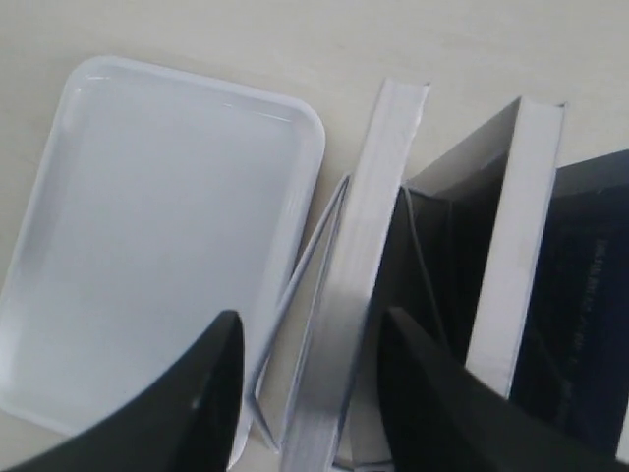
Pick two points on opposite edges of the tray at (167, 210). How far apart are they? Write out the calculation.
Actual span ≈ 19.5 cm
Edge pixels: (25, 218), (279, 296)
Span in the image = √((279 - 25)² + (296 - 218)²) = 266 px
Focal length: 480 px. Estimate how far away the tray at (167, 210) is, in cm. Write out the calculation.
Depth = focal length × actual span / span in the image = 480 × 19.5 / 266 = 35.2 cm
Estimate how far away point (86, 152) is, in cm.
35.7
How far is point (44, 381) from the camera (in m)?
0.343
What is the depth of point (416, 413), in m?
0.085
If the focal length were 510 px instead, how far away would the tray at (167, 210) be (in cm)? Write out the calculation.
Depth = focal length × actual span / span in the image = 510 × 19.5 / 266 = 37.4 cm
